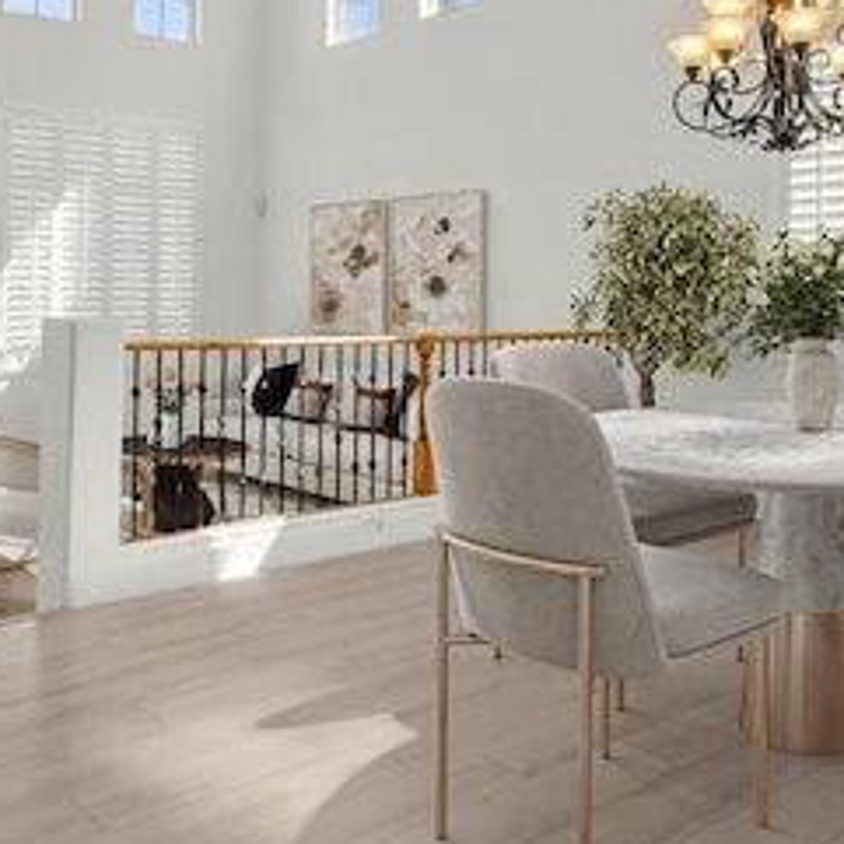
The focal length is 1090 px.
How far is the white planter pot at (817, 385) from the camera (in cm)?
306.8
